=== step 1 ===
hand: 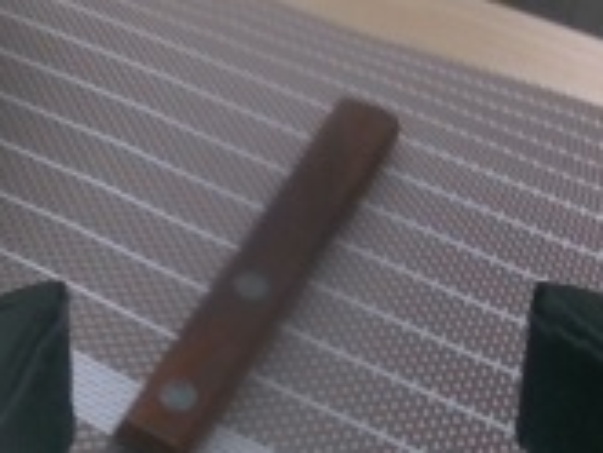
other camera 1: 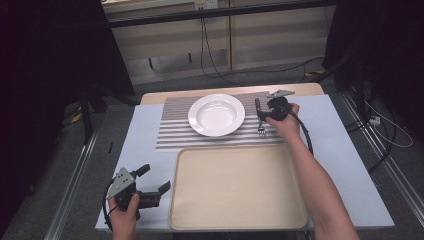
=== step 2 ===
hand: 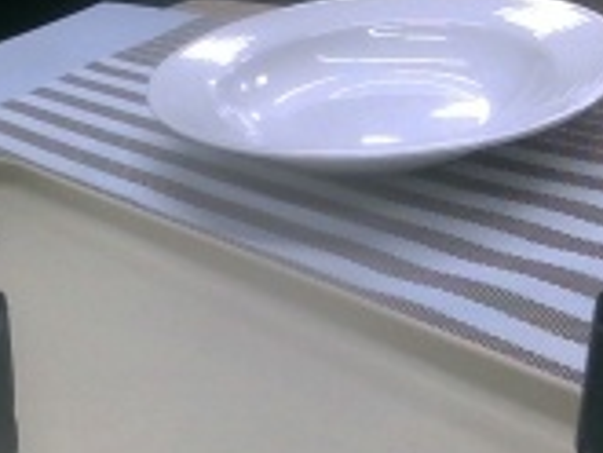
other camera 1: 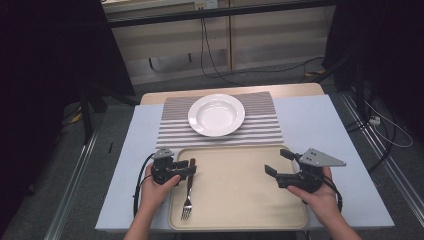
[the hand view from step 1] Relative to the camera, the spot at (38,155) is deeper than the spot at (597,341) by 84mm.
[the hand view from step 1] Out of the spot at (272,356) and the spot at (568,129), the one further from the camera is the spot at (568,129).
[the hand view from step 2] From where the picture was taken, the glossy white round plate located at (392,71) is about 426mm away.
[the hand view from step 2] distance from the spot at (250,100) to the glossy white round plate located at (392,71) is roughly 79mm
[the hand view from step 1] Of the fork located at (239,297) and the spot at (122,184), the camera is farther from the spot at (122,184).
